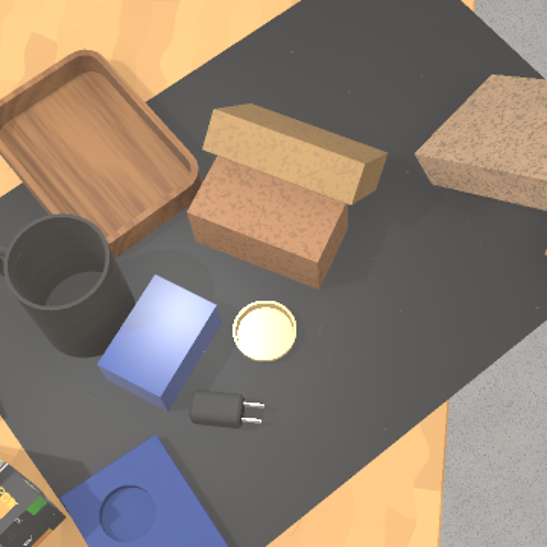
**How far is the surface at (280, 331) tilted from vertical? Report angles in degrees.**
90 degrees

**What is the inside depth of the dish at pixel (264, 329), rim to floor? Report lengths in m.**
0.008m

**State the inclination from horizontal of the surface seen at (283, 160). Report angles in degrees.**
38 degrees

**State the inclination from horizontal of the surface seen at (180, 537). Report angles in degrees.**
0 degrees

